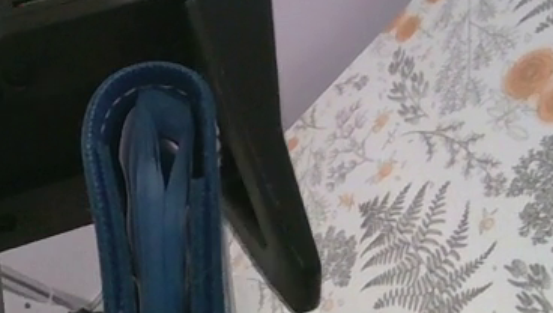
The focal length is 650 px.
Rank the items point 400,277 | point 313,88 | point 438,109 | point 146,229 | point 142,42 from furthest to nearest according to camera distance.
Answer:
point 313,88 > point 438,109 > point 400,277 > point 142,42 > point 146,229

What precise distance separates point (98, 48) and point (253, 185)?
0.056 metres

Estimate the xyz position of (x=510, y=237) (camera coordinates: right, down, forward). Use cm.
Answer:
(14.2, 5.0, 42.6)

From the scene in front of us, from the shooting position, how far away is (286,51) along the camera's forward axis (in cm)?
71.6

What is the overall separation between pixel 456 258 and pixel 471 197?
0.045 metres

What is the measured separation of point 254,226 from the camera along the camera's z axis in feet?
0.448

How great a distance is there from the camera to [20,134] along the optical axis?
6.27 inches

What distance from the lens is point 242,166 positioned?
0.443 ft

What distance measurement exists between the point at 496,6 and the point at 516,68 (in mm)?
77

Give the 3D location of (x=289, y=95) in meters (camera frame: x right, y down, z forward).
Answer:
(0.011, -0.069, 0.748)

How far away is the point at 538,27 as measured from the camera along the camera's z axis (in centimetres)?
50.3

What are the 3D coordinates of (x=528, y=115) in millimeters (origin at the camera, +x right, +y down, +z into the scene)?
(166, -28, 468)

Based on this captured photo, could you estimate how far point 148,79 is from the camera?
0.082m

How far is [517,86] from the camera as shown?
1.603 ft

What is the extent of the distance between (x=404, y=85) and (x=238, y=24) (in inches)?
18.18

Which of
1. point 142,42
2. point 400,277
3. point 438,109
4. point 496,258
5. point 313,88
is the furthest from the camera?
point 313,88

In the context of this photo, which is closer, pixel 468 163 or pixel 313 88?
pixel 468 163

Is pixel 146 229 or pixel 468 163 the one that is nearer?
pixel 146 229

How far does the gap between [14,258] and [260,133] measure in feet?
2.596

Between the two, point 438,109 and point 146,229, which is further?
point 438,109

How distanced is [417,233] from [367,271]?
48 millimetres

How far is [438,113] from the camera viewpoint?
0.540 m

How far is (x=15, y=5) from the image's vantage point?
158 mm
